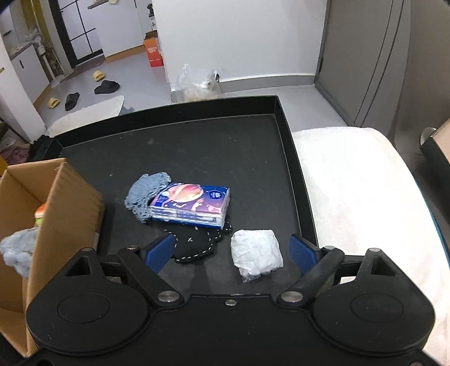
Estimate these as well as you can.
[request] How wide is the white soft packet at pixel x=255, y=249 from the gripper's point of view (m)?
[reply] About 0.04 meters across.
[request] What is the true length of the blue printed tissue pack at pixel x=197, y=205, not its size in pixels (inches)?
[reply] Probably 3 inches.
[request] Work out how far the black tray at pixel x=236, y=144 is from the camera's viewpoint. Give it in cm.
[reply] Approximately 26 centimeters.
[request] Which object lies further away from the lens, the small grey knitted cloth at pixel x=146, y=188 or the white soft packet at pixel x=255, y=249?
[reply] Probably the small grey knitted cloth.
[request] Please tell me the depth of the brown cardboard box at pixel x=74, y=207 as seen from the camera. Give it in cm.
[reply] Roughly 16 centimeters.
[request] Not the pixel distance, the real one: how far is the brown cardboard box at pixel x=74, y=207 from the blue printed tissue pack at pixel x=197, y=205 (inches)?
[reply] Best guess: 5 inches.
